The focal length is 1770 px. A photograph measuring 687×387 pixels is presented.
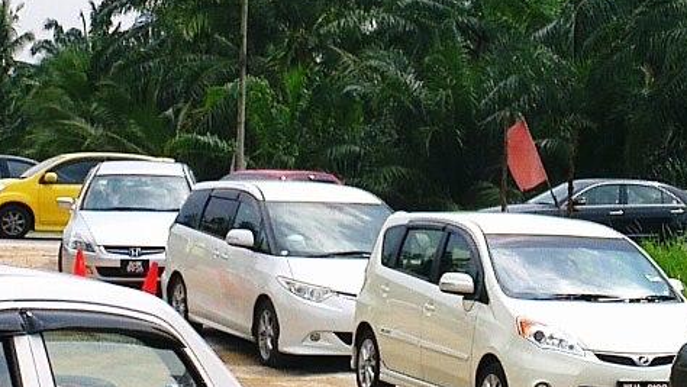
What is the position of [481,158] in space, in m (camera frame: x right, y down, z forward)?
(3.39, -0.85, 43.20)

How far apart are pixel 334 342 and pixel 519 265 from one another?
2900 mm

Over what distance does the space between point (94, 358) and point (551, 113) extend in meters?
39.0

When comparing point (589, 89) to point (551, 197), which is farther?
point (589, 89)

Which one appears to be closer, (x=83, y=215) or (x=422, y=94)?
(x=83, y=215)

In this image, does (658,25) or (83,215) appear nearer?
(83,215)

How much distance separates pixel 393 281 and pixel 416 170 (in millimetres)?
27939

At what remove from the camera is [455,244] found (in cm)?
1440

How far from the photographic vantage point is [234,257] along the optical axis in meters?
17.6

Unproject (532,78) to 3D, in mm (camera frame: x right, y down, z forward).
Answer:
(4446, -2692, 41474)

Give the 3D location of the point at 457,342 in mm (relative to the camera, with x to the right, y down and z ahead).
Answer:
(890, 1168, 13792)

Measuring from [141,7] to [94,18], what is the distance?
370 centimetres

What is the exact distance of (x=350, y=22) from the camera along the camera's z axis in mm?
49218

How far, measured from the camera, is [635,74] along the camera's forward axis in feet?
141

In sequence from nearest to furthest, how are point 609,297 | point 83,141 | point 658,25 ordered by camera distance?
point 609,297 < point 658,25 < point 83,141

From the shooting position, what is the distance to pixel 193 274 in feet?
61.0

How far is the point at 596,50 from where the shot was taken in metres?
43.3

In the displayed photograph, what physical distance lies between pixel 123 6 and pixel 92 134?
26.7ft

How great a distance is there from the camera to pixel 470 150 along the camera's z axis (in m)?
43.1

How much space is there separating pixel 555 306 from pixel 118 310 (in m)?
9.14

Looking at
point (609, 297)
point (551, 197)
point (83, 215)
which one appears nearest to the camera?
point (609, 297)

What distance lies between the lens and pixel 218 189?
1869 cm

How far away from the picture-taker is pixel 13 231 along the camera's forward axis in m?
31.3
